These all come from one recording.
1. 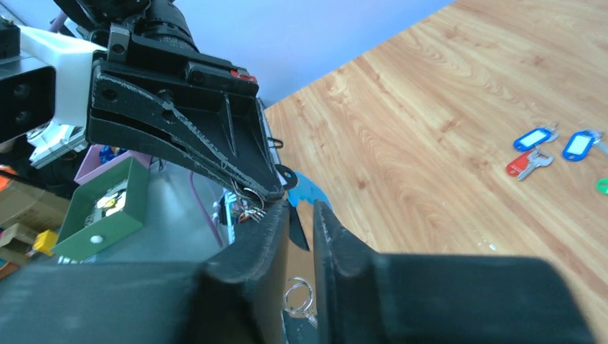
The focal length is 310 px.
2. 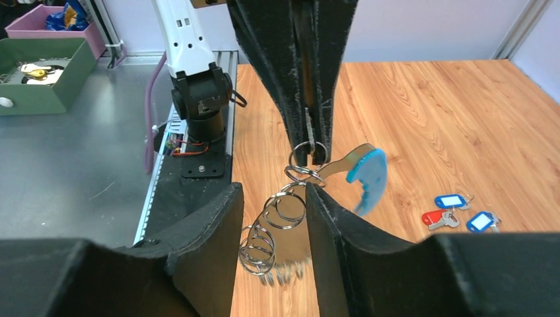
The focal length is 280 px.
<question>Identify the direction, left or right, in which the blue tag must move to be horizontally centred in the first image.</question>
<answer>Left</answer>
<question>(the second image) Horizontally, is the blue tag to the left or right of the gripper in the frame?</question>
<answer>Right</answer>
